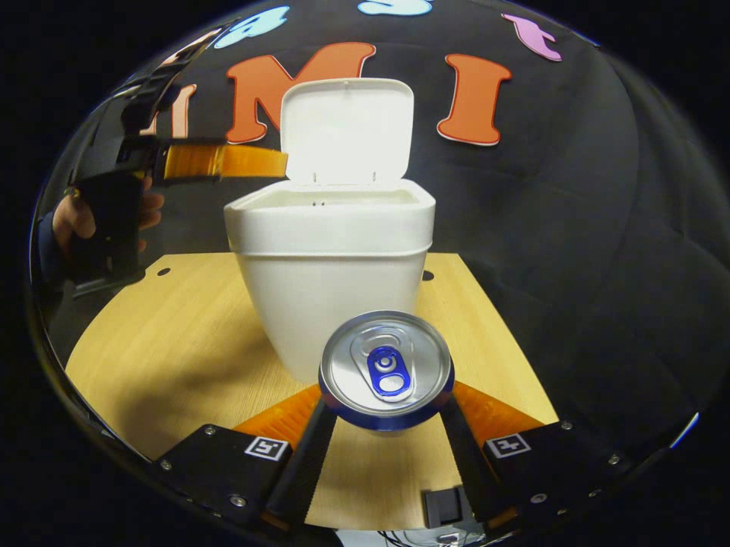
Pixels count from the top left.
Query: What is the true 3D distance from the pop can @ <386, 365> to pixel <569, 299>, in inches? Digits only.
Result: 26.3
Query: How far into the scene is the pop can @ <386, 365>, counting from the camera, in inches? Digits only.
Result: 3.8
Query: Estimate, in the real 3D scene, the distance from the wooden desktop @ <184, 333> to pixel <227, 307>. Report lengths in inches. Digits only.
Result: 4.6
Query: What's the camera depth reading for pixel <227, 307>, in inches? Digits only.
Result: 17.3
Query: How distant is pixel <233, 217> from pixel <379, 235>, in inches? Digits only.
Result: 4.9
